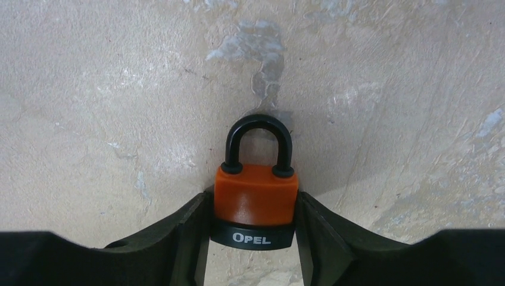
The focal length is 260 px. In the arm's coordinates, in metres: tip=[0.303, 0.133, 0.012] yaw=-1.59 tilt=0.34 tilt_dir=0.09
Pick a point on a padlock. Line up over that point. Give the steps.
Padlock: pixel (255, 187)
Spot straight below the gripper: (253, 192)
Gap right in the image ≈ 0.002 m
Gap up in the image ≈ 0.016 m
Image right, in the arm's axes = (cos(yaw), sin(yaw)) = (cos(-1.59), sin(-1.59)) = (-0.019, -1.000)
Image up, in the arm's axes = (-sin(yaw), cos(yaw)) = (1.000, -0.019)
Move = gap right × image right + gap up × image up = 0.002 × (-0.019, -1.000) + 0.016 × (1.000, -0.019) = (0.016, -0.002) m
Goal = tip + move = (0.303, 0.133) + (0.016, -0.002) = (0.319, 0.131) m
Distance to move = √(0.016² + (-0.002)²) = 0.016 m
Lined up before the move (within 0.02 m)? 0.016 < 0.02, so yes
